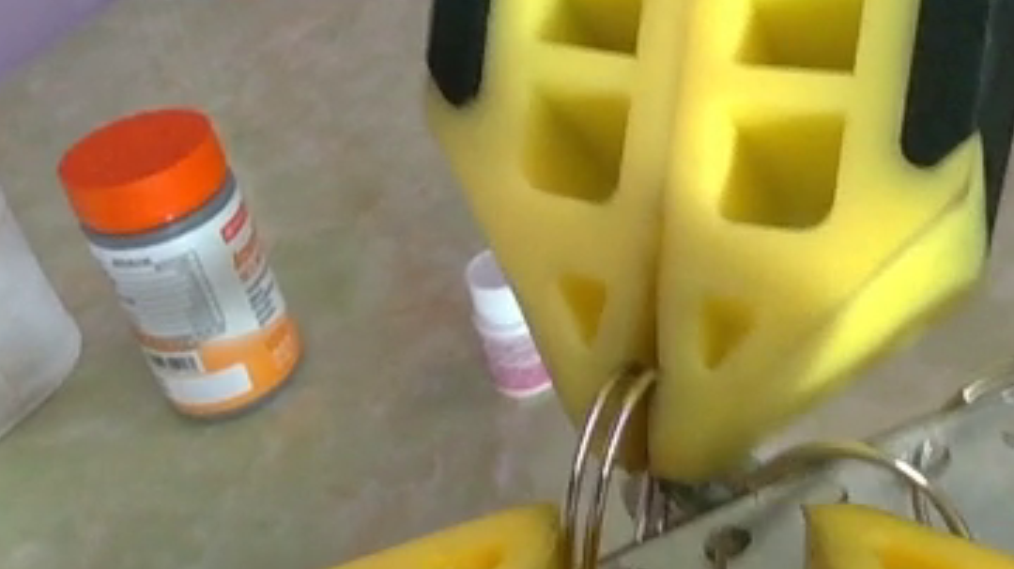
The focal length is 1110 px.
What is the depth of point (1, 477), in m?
0.404
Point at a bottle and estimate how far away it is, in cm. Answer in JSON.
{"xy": [153, 187], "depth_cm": 36.5}
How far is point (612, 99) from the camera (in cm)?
9.8
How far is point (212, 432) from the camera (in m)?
0.412
